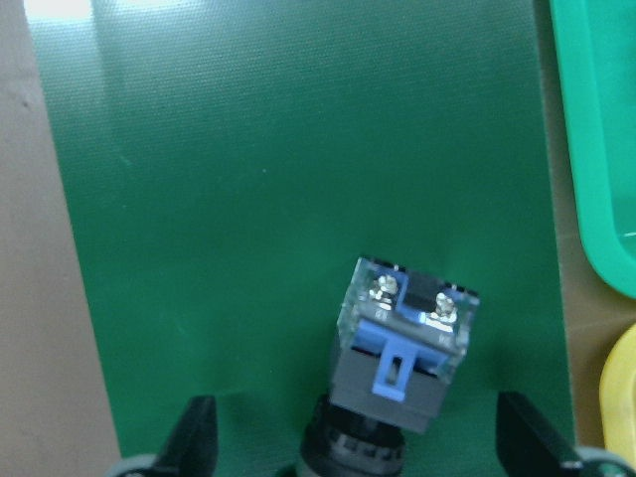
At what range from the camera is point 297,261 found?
0.143 m

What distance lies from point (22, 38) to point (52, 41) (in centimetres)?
9.4

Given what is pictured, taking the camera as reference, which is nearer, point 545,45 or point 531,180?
point 531,180

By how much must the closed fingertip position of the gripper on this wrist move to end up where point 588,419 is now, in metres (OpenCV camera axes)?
(0.118, 0.030, 0.063)

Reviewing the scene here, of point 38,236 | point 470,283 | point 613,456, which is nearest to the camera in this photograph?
point 470,283

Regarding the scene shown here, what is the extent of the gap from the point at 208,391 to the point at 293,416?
0.094 ft

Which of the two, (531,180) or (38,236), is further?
(38,236)

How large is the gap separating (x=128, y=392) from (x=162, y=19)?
11.5 cm

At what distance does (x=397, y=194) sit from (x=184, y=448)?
91 mm

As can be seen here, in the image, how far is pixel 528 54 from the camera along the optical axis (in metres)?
0.136

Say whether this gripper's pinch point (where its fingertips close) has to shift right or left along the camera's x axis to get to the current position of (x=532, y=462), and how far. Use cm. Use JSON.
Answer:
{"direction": "right", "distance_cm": 4.4}

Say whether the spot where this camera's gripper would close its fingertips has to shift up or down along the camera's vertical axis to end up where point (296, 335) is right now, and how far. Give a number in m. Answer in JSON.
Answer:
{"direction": "up", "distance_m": 0.028}

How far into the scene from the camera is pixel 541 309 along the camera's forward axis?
14.6cm

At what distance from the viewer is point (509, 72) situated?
13.7cm

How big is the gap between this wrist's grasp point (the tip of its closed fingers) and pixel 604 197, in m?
0.130

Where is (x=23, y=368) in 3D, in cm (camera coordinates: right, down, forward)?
(-14.5, 6.4, 22.0)

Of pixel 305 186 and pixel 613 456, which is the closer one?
pixel 305 186

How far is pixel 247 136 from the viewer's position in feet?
0.453

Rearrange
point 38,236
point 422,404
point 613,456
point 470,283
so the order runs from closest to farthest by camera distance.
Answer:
point 422,404 < point 470,283 < point 613,456 < point 38,236

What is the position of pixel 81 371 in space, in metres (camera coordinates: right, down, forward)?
(-0.116, 0.065, 0.220)

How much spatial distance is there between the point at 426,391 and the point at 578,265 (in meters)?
0.134

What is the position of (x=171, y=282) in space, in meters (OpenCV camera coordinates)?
(-0.047, 0.015, 0.143)

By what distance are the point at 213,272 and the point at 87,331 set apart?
113 mm

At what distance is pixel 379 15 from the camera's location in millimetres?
135

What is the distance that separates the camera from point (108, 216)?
140 millimetres

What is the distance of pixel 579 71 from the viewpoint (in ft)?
0.587

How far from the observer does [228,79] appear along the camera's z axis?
0.136 m
